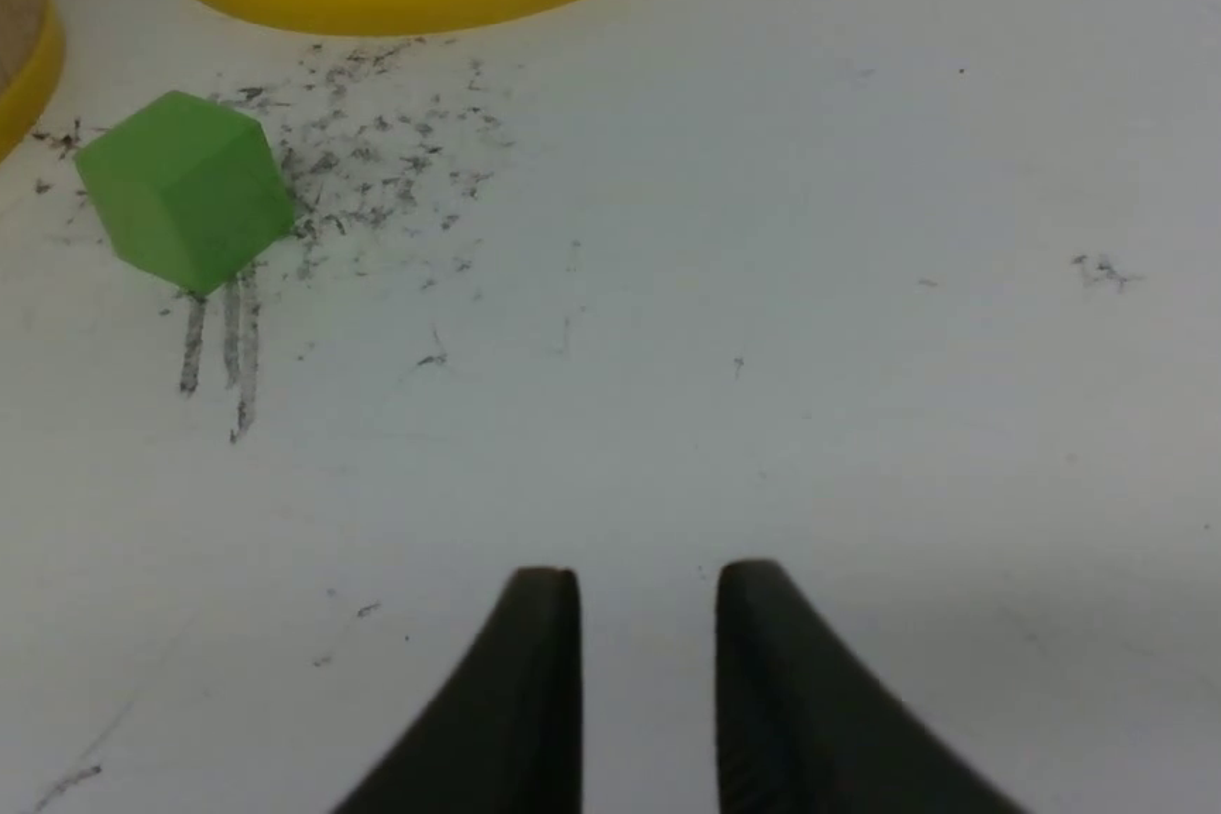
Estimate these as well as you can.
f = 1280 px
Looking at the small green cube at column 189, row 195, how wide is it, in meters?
About 0.051 meters.

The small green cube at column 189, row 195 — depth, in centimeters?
Approximately 32.0 centimeters.

